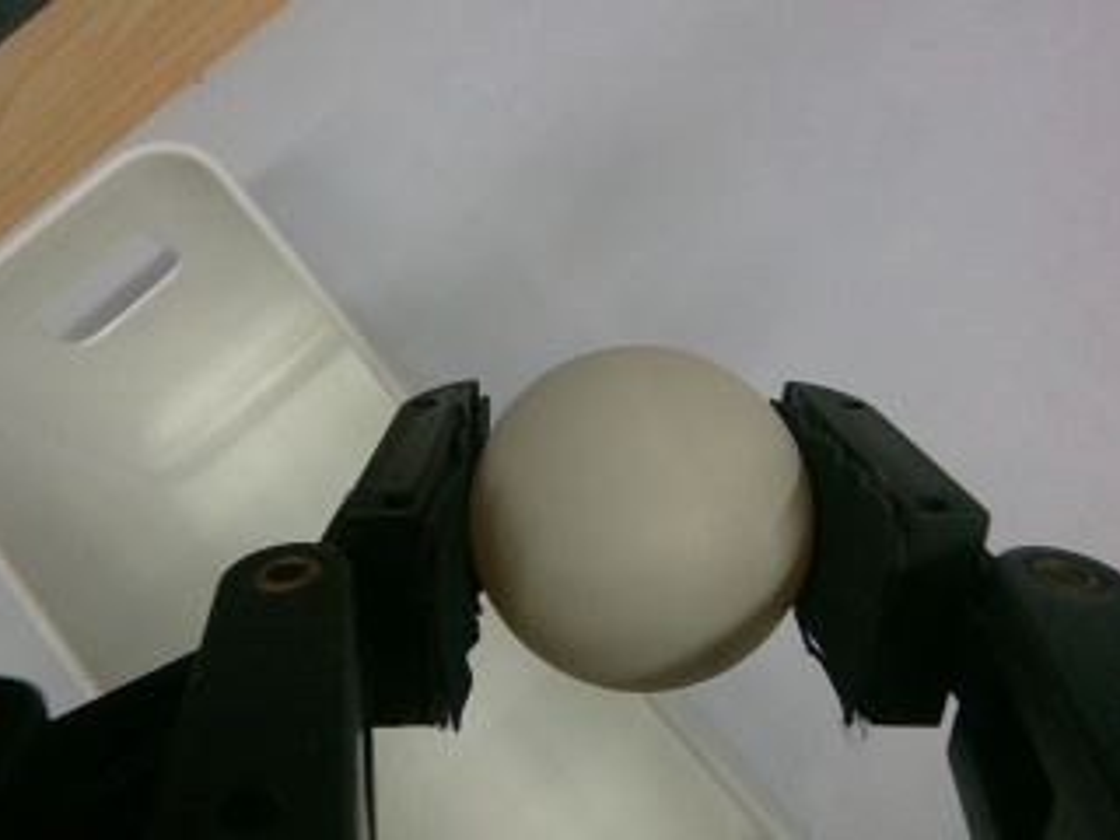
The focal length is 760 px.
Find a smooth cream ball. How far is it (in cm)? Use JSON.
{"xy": [670, 593], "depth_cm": 7.9}
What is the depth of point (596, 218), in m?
0.271
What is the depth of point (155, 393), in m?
0.256
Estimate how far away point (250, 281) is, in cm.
24.6
